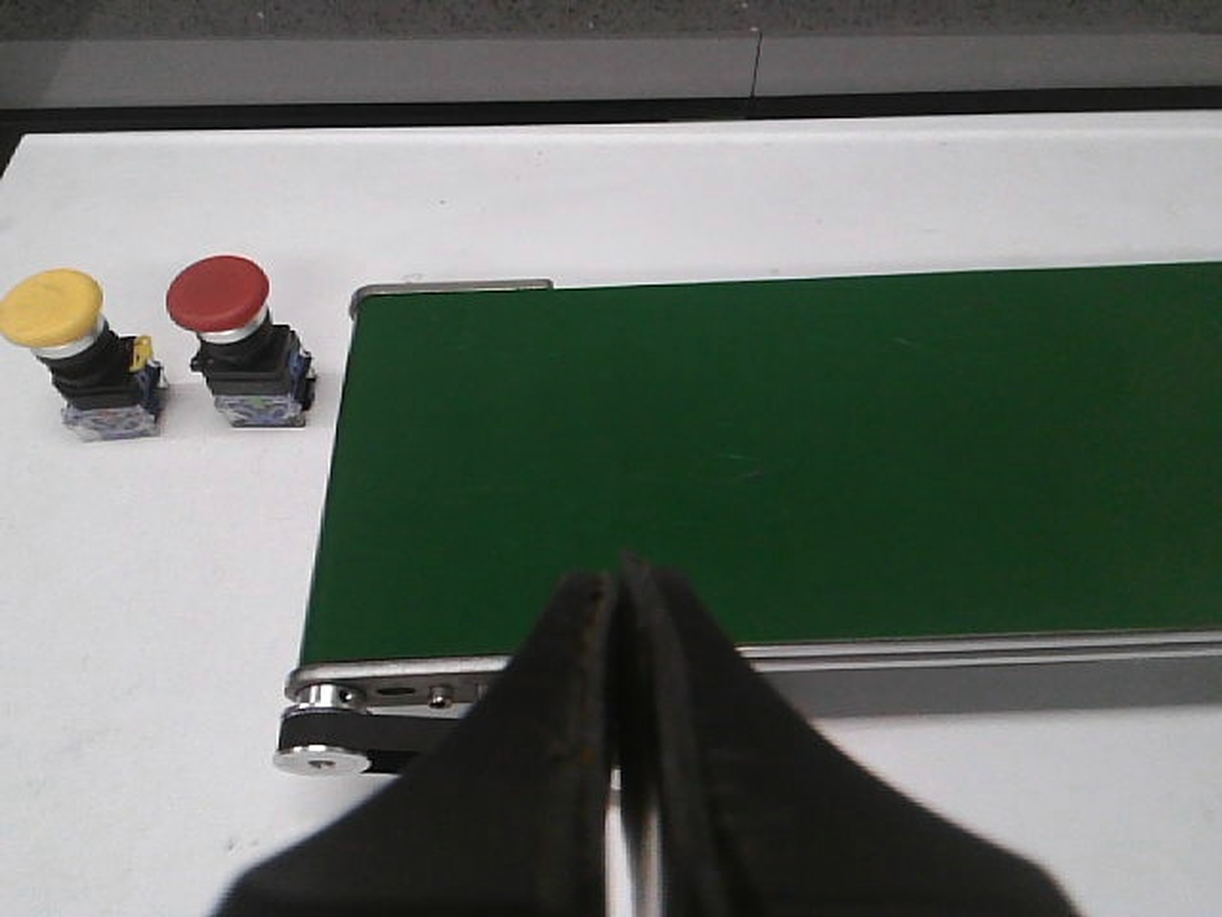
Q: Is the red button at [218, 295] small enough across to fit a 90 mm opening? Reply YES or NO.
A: YES
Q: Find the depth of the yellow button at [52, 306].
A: Maybe 360 mm.
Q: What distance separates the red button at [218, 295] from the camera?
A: It's 362 mm away.
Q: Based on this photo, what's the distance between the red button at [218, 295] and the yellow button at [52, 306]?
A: Just about 62 mm.
